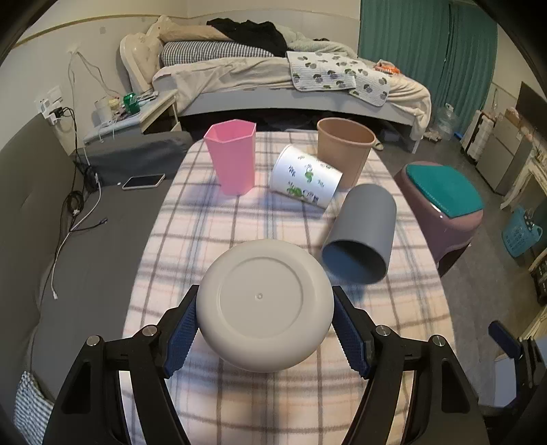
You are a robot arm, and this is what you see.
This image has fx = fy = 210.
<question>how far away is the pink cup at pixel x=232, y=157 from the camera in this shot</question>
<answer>The pink cup at pixel x=232, y=157 is at a depth of 9.8 in.</answer>
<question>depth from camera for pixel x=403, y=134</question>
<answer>Looking through the camera, pixel x=403, y=134 is about 53.4 in away.</answer>
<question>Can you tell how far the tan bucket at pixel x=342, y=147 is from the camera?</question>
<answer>The distance between the lens and the tan bucket at pixel x=342, y=147 is 9.9 in.</answer>
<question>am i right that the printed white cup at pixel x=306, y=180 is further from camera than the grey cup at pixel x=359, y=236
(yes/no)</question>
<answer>Yes.</answer>
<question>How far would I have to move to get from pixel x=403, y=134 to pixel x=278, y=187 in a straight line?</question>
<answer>A string stretched from pixel x=403, y=134 to pixel x=278, y=187 would measure 69.7 in.</answer>
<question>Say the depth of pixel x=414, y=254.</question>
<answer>The range from the camera to pixel x=414, y=254 is 9.2 in.</answer>
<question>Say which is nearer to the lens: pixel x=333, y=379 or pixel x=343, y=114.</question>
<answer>Looking at pixel x=333, y=379 and pixel x=343, y=114, the camera sits closer to pixel x=333, y=379.</answer>
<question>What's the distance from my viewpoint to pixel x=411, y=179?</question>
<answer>From the lens, pixel x=411, y=179 is about 16.1 in away.</answer>
